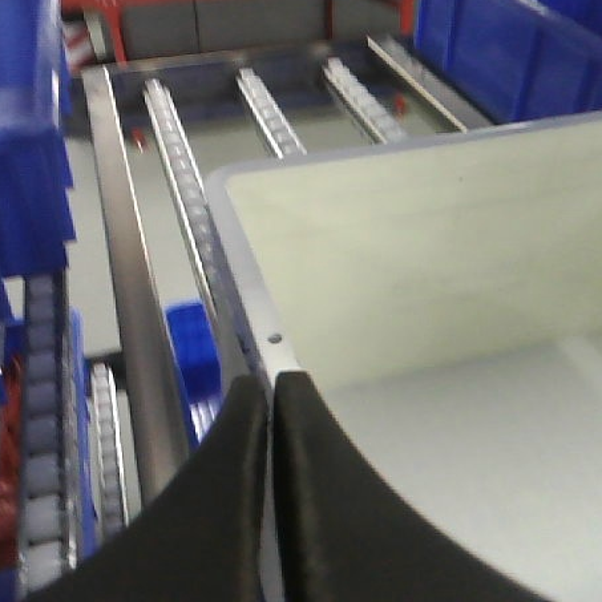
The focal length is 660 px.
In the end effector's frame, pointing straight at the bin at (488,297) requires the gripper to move down.
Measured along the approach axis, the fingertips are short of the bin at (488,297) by 35.8 centimetres.
